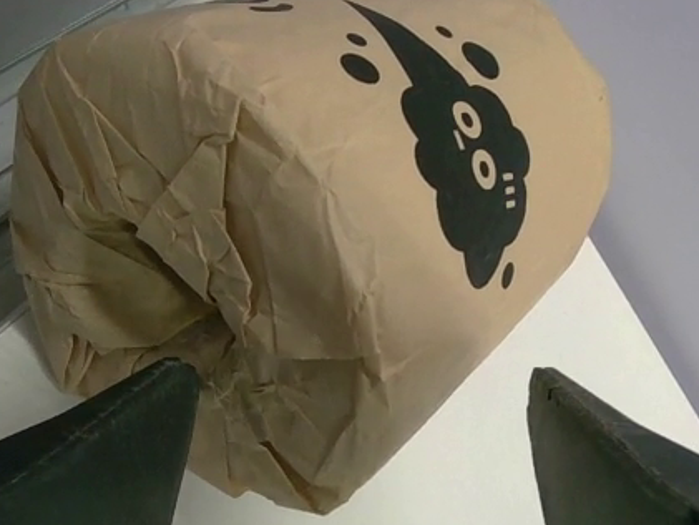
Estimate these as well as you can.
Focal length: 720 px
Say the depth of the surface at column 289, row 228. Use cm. Roughly 11.1 centimetres.
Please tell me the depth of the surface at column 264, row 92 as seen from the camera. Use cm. Approximately 11.0 centimetres.
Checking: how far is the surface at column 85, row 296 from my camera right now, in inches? Approximately 5.9 inches.
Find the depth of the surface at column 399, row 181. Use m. Close to 0.119 metres.
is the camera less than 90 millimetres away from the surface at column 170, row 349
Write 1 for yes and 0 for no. 0
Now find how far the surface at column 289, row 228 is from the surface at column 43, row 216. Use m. That's roughly 0.064 metres.
